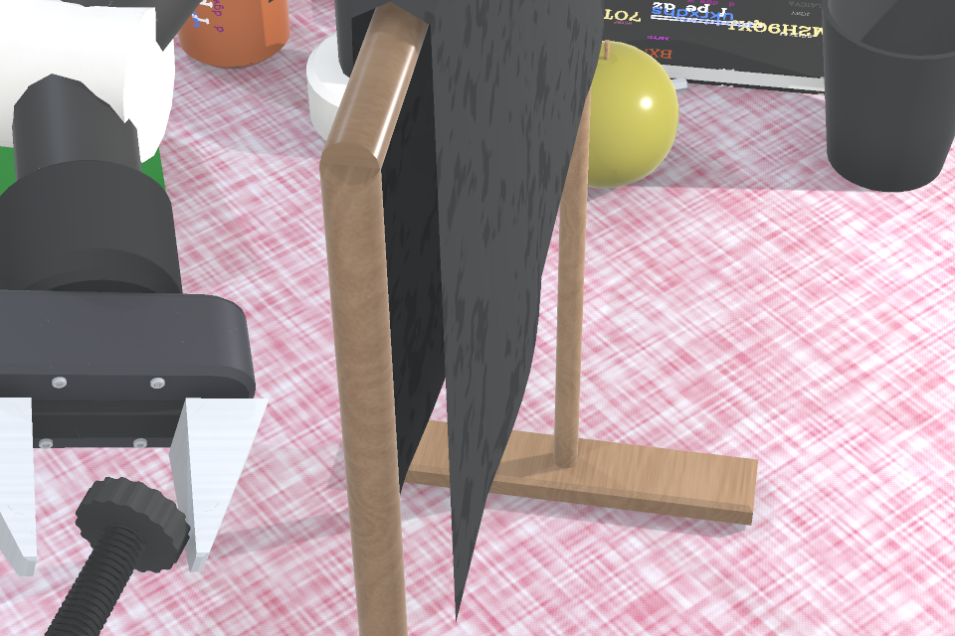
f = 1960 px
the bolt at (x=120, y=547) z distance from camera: 65.8 cm.
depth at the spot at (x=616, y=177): 94.2 cm.
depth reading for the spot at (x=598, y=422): 85.6 cm.
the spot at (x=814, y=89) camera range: 102.6 cm.
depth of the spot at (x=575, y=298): 75.4 cm.
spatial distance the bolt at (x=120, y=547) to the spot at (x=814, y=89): 51.2 cm.
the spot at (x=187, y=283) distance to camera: 92.4 cm.
